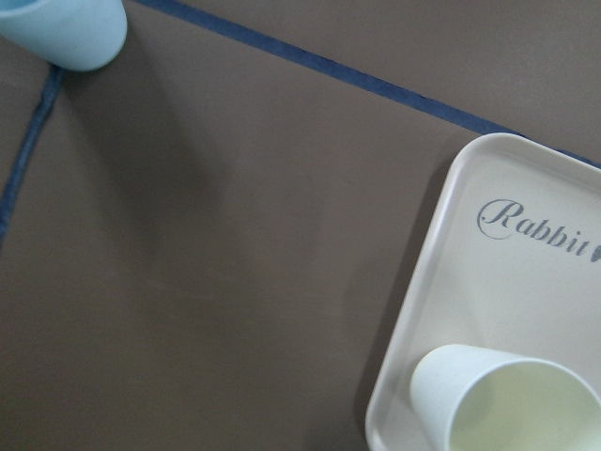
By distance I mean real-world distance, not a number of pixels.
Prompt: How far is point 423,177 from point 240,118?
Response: 121 mm

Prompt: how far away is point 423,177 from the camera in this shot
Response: 277 mm

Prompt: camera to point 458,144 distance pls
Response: 279 mm

